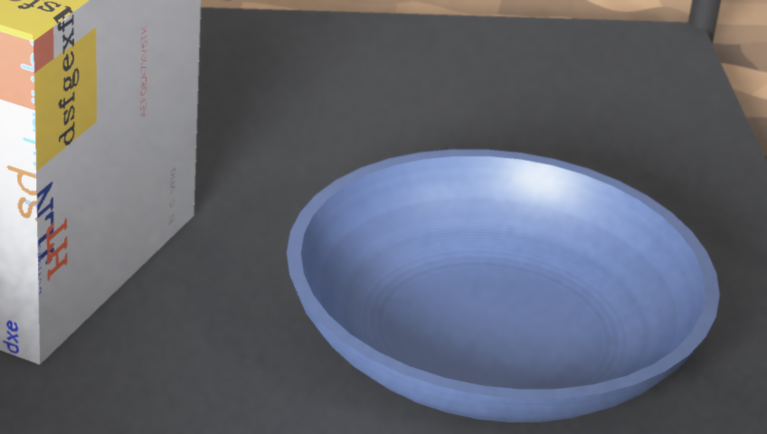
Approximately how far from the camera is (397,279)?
0.44 meters

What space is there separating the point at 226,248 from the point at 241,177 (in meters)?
0.03

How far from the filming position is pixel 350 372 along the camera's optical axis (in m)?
0.42

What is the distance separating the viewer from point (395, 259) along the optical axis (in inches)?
17.58

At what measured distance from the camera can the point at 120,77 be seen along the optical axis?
1.342 feet

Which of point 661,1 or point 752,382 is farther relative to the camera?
point 661,1

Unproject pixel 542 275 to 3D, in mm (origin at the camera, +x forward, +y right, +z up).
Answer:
(449, 36, -13)

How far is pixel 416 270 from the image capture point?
44.6 centimetres

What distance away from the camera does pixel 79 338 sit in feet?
1.39

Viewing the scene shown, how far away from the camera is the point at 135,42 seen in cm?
41.0

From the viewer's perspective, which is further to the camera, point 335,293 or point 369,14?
point 369,14

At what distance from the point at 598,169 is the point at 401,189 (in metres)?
0.07

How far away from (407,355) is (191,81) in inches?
3.12

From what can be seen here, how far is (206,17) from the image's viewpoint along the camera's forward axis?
54.9cm

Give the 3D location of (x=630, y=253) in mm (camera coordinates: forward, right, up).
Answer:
(445, 56, -8)

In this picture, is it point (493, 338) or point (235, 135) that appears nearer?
point (493, 338)

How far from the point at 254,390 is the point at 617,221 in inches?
3.72
